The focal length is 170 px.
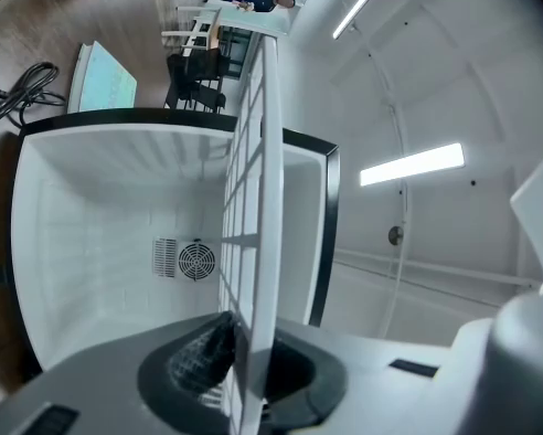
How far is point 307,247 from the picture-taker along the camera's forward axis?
0.21 meters

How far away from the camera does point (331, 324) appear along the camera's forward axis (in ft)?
9.31

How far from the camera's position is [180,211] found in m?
0.32

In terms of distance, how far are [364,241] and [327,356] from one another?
121.71 inches

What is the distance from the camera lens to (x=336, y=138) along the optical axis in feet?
10.91

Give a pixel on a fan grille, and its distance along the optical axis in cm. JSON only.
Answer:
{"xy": [183, 260], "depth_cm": 31.6}

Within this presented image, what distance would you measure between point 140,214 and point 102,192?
0.346 feet

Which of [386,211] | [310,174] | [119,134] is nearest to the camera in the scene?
[119,134]

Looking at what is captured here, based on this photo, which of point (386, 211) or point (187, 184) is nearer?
point (187, 184)

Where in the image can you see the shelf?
[259, 193]

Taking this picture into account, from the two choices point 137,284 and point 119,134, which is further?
point 137,284

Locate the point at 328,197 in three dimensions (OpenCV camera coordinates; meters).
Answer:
(0.071, -0.026, 0.208)

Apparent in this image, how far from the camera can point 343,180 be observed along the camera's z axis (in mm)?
3287

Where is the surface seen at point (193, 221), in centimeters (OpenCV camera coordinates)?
(-16.6, 0.7, 33.0)

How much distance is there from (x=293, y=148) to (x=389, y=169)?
76.75 inches

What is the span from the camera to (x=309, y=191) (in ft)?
0.72

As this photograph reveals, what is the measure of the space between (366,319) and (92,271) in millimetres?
3117

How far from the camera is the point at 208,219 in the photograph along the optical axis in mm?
342

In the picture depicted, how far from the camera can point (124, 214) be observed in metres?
0.27
